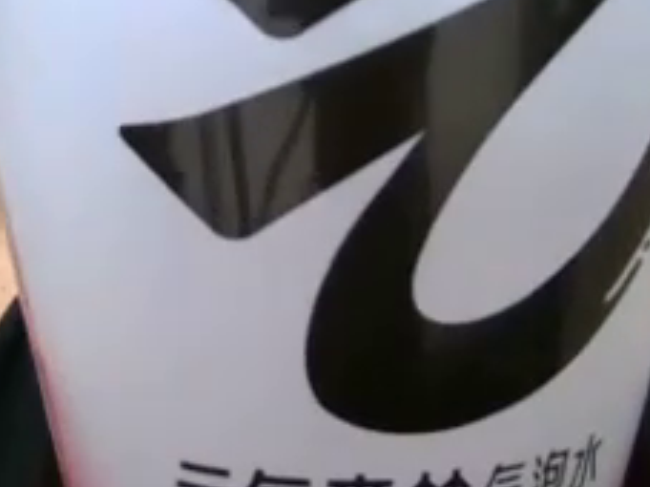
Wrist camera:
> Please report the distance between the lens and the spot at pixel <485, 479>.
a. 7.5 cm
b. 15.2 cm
a. 7.5 cm
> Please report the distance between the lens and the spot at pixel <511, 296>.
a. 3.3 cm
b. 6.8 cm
b. 6.8 cm
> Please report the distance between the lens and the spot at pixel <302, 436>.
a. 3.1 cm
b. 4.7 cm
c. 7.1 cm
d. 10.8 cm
c. 7.1 cm
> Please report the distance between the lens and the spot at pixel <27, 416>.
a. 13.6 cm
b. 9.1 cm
b. 9.1 cm
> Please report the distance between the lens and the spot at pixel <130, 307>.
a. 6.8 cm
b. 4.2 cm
a. 6.8 cm
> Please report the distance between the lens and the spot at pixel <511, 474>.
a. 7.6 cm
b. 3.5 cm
a. 7.6 cm
